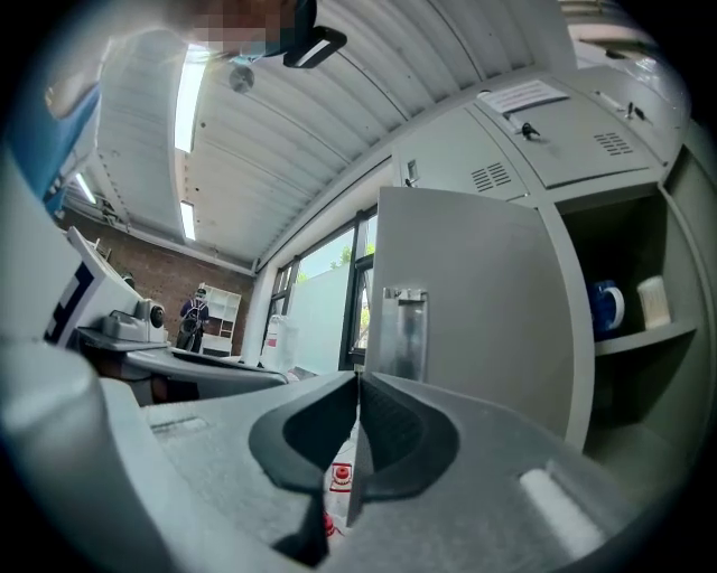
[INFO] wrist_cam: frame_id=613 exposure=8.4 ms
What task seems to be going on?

A gripper seems to be working at a bank of grey lockers, one of which is open.

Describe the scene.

A wide fisheye view shows a gripper with dark fingertips in front of grey metal lockers, with one door swung open and a blue item and a pale item on a shelf to the right. Behind are windows, a white ribbed ceiling with strip lights, and a brick-patterned wall. A person stands in the background, and another person is partly visible at the top left with a blurred-out face.

From this vantage point, how far off is the locker door at column 482, row 301?

About 0.15 metres.

camera to the point at column 215, row 270 distance pls

About 3.61 metres.

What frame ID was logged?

The logged frame ID was 613.

I need the depth offset of the point at column 242, row 293 relative to the point at column 277, row 228, please.

About 1.11 metres.

